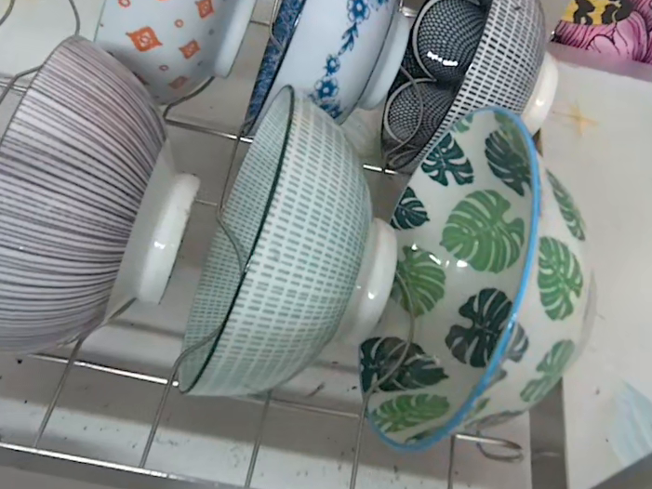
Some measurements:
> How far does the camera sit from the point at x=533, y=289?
18.1 cm
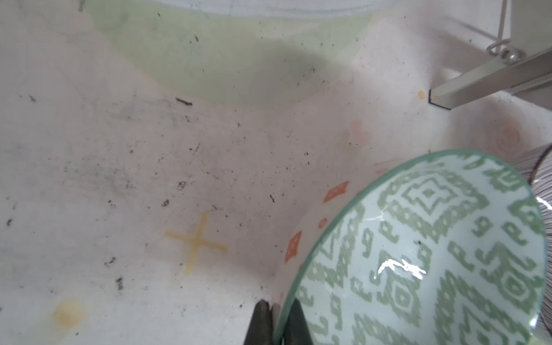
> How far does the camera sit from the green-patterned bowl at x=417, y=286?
13.4 cm
